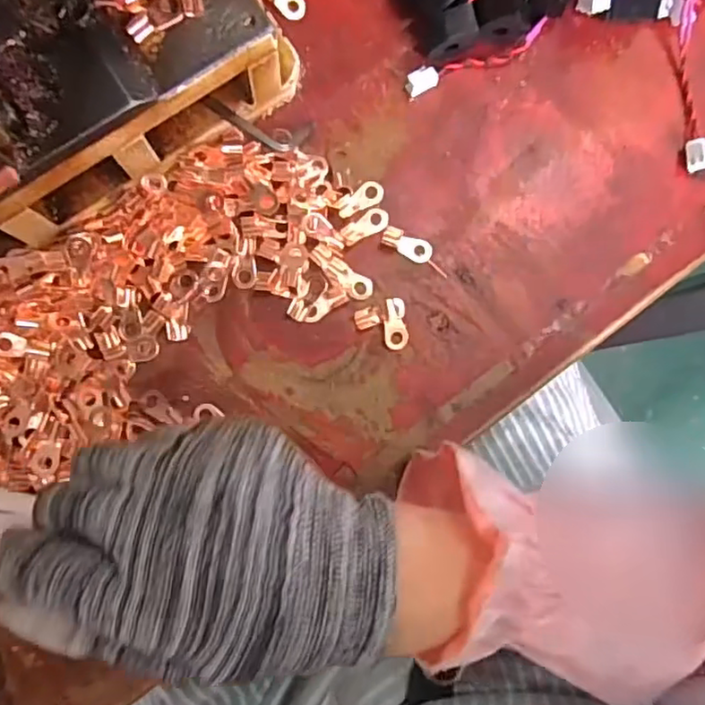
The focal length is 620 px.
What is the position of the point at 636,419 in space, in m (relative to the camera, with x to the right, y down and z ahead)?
(0.468, 0.111, 1.039)

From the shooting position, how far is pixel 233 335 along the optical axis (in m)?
0.305

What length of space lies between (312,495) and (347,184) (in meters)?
0.167

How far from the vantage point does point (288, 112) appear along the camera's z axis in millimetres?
313

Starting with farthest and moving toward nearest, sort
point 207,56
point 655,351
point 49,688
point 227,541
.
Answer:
point 655,351 → point 49,688 → point 207,56 → point 227,541

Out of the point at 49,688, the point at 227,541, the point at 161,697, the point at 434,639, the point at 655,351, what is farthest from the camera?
the point at 655,351

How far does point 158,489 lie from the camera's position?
182mm

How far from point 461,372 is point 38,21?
23.5 cm

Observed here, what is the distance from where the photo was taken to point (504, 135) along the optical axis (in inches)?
12.63

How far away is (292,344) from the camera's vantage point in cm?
30.6

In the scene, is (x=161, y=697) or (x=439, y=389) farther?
(x=161, y=697)

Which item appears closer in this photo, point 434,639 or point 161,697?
point 434,639

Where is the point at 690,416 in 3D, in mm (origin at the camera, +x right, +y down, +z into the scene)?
(548, 104, 1025)

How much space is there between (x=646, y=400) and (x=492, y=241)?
831 mm

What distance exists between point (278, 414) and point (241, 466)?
113 mm

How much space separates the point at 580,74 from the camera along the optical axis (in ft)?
1.073

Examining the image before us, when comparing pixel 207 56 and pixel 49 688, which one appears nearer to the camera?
pixel 207 56

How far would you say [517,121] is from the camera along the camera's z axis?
321mm

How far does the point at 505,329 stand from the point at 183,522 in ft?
0.648

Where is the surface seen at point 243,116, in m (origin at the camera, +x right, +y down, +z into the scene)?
(-0.053, -0.114, 0.300)

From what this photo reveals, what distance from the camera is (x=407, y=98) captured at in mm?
320

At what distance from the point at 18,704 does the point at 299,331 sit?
0.220 m

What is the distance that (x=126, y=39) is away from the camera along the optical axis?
246mm
